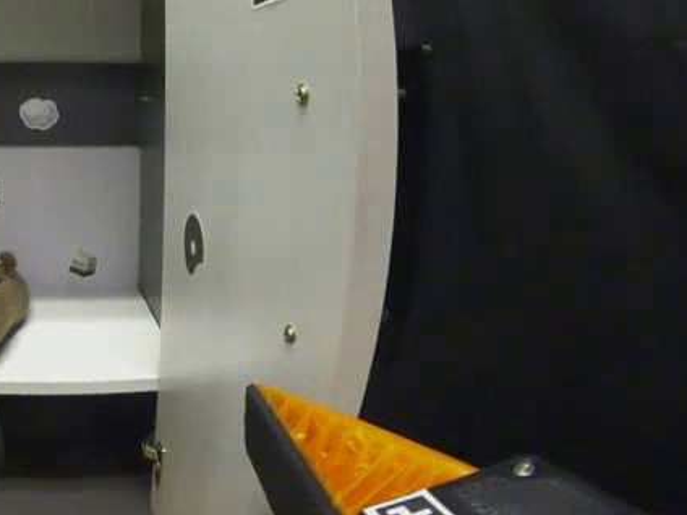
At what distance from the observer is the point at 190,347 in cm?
33.8

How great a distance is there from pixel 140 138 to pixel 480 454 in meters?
1.052

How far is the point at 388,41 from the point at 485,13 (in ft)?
3.461

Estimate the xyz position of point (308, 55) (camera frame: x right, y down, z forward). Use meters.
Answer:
(-0.009, -0.082, 0.176)

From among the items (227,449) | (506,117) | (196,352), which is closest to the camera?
(227,449)

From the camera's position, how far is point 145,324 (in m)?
0.558

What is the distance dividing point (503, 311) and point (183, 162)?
2.989 feet

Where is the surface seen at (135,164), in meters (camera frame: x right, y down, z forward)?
(-0.285, -0.145, 0.656)

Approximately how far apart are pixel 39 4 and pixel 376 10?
2.040ft

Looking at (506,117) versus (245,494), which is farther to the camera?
(506,117)

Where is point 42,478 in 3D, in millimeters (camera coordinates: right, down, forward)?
(-304, 316, 487)

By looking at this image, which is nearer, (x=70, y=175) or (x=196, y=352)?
(x=196, y=352)

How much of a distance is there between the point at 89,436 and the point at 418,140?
37.70 inches

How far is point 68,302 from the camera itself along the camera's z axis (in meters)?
0.594

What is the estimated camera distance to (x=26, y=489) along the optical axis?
460 mm

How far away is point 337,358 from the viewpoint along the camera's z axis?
0.179 m

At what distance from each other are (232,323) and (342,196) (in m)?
0.125

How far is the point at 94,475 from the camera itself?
521 mm

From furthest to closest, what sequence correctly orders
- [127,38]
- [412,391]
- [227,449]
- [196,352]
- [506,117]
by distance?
[412,391] > [506,117] > [127,38] > [196,352] > [227,449]

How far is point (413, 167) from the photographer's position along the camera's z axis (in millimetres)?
1187

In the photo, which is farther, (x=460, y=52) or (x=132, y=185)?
(x=460, y=52)

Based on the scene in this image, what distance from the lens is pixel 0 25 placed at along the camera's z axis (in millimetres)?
501

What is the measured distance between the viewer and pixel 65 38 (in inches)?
21.81
